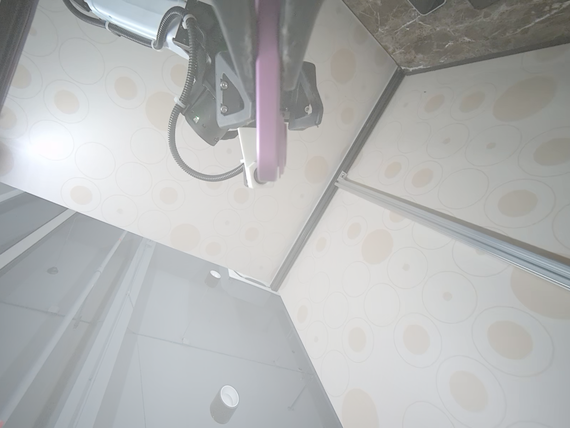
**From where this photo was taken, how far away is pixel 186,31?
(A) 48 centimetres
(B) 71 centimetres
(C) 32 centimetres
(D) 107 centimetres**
C

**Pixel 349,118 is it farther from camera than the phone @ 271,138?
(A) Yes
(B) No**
A

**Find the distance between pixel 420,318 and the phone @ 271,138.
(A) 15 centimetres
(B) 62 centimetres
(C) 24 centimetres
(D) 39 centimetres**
B

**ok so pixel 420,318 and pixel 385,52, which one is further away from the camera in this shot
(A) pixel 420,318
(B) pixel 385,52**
B

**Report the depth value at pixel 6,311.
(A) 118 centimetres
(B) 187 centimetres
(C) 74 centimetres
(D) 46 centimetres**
B

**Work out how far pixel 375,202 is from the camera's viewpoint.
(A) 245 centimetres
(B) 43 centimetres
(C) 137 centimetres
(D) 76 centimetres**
D

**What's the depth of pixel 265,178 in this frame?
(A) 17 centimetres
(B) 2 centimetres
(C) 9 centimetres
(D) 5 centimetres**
C

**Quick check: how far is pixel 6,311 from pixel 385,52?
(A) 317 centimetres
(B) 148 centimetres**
A

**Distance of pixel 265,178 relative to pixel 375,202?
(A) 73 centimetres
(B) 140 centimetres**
A

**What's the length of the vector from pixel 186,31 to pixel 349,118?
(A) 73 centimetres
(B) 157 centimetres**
A

